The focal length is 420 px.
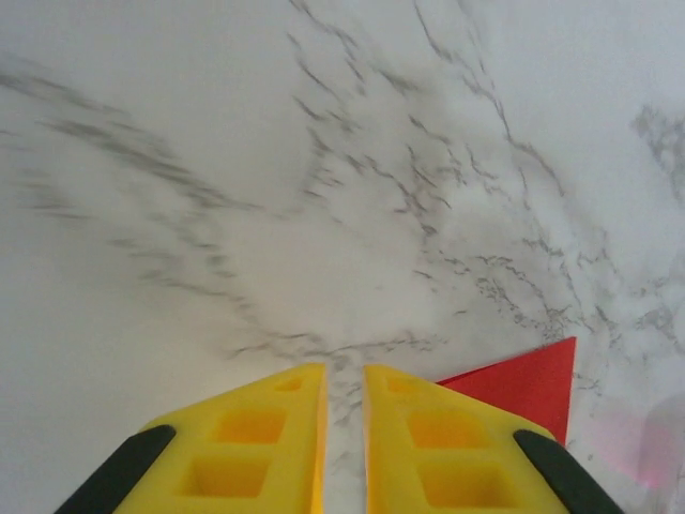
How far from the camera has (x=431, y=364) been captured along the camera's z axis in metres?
0.131

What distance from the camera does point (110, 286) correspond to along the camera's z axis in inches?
3.30

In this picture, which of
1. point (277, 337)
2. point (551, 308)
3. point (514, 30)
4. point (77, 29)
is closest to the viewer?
point (77, 29)

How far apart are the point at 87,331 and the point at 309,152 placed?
0.061 m

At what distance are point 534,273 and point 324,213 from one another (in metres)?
0.087

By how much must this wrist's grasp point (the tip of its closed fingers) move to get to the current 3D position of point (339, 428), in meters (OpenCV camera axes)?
(-0.001, 0.019, 0.022)

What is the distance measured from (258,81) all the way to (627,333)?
0.633 ft

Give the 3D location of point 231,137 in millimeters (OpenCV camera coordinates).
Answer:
(-24, -25, 91)

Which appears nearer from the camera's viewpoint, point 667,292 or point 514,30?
point 514,30

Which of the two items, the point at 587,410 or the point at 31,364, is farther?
the point at 587,410

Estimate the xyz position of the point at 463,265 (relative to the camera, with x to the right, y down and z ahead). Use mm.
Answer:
(38, 3, 131)

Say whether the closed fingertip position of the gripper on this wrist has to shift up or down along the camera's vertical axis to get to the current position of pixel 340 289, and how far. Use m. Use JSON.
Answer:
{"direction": "up", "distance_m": 0.021}

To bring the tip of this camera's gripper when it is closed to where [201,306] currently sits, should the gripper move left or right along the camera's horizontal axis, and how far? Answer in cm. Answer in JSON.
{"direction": "left", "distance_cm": 3.2}

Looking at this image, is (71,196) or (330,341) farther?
(330,341)

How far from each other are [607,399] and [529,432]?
0.163m

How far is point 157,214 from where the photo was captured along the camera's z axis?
8.6 cm

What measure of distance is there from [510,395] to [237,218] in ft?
0.394

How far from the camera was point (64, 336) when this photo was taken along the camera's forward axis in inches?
3.20

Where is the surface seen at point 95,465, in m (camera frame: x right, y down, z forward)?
(-0.052, 0.044, 0.088)

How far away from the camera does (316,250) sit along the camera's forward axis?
105 millimetres

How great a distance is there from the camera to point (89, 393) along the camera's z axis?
0.085 metres

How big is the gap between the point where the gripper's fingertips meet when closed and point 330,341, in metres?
0.018

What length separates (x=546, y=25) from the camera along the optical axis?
0.132 metres

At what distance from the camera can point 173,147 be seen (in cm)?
8.5

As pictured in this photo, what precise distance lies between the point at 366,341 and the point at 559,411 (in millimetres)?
107

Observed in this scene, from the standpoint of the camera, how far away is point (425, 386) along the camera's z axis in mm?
78

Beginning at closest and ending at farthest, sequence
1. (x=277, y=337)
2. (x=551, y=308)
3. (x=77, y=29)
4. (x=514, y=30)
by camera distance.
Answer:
(x=77, y=29), (x=277, y=337), (x=514, y=30), (x=551, y=308)
